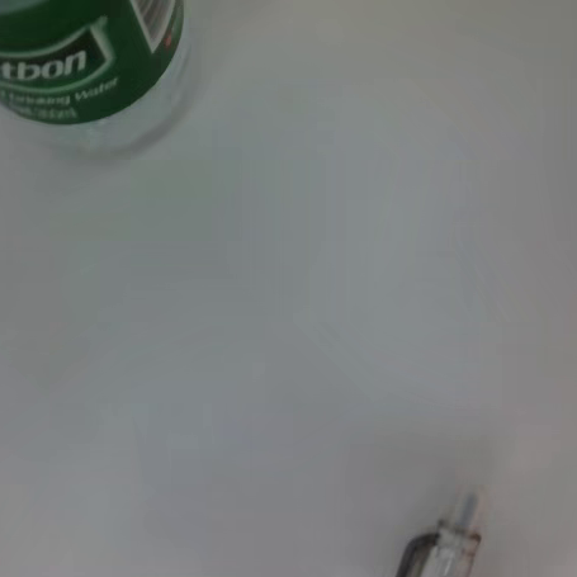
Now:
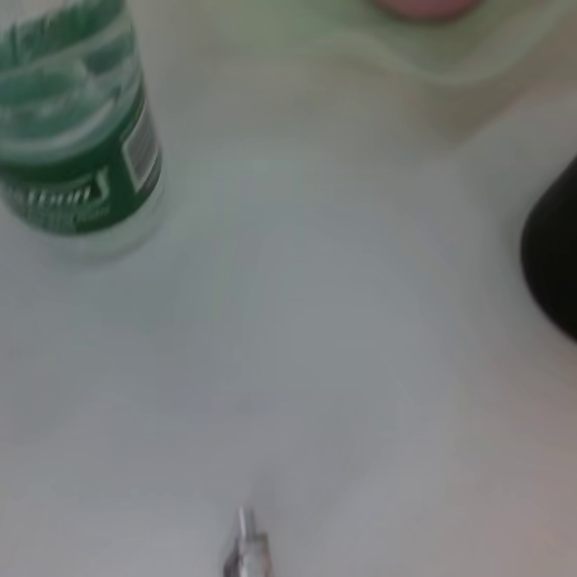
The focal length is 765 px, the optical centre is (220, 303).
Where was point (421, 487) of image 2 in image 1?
[557, 420]
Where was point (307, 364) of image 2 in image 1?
[395, 270]
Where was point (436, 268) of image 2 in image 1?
[563, 127]
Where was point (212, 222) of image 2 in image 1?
[256, 92]
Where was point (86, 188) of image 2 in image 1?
[81, 52]
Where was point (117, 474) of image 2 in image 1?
[161, 427]
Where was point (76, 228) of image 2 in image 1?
[76, 115]
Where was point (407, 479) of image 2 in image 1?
[538, 411]
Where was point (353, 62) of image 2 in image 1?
out of view
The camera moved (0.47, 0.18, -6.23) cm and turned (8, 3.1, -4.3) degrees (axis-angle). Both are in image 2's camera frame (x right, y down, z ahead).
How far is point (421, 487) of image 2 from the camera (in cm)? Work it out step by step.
Match in image 1: (557, 420)
Lens distortion: small
Corrected for the turn = (557, 420) rotated by (-8, -3.1, 4.3) degrees = (505, 553)
Parallax in x = 505 - 421 = 84 px
Pixels from centre = 505 - 220 = 285 px
Depth = (focal length * move right - pixels from centre * move ahead) / parallax = (765 * 0.47 - 285 * (-6.23)) / 84 = (359.55 - (-1775.55)) / 84 = 2135.1 / 84 = 25.4 cm
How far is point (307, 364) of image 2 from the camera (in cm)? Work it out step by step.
Match in image 1: (395, 270)
Lens distortion: small
Corrected for the turn = (395, 270) rotated by (-8, -3.1, 4.3) degrees = (351, 388)
Parallax in x = 351 - 307 = 44 px
Pixels from centre = 351 - 220 = 131 px
Depth = (focal length * move right - pixels from centre * move ahead) / parallax = (765 * 0.47 - 131 * (-6.23)) / 44 = (359.55 - (-816.13)) / 44 = 1175.68 / 44 = 26.7 cm
